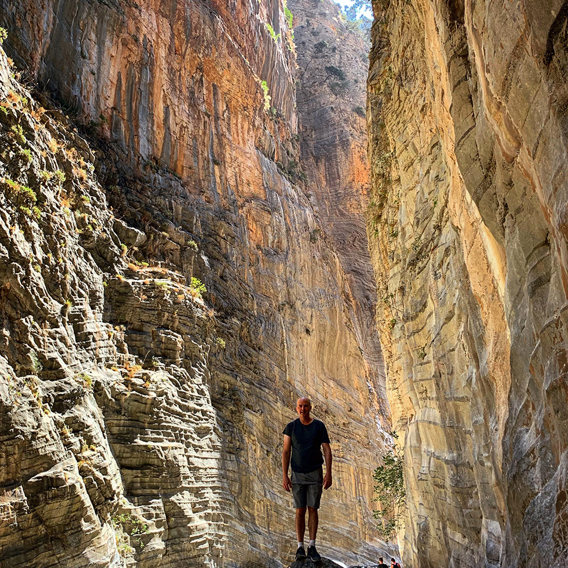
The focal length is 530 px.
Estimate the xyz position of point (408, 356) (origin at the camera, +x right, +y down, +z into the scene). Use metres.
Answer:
(2.63, 1.54, 11.12)

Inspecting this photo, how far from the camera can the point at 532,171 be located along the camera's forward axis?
4.09m

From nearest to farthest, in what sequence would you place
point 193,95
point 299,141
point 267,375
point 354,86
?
point 267,375
point 193,95
point 299,141
point 354,86

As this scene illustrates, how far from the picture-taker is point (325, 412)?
2267cm

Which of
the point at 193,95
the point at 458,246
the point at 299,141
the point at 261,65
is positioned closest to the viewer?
the point at 458,246

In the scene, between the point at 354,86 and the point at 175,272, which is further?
the point at 354,86

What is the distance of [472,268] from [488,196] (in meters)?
1.51

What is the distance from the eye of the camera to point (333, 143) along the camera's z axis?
1559 inches

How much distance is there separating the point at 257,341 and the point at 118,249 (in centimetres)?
710

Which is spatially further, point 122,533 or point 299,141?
point 299,141

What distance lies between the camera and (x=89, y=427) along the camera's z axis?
10625 mm

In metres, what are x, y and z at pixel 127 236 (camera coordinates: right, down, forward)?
(-4.69, -1.44, 15.82)

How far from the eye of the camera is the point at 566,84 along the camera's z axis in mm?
3346

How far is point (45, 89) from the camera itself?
17172mm

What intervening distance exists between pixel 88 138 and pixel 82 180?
384 cm

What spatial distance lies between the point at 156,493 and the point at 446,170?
9141 mm

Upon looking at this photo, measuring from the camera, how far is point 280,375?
20688 millimetres

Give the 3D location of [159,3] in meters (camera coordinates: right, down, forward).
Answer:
(-5.48, -12.34, 23.19)

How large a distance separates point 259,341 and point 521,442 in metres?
16.3

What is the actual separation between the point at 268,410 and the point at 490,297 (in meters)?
13.1

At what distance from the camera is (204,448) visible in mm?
13656

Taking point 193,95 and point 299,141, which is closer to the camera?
point 193,95

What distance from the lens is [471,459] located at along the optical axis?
736 centimetres
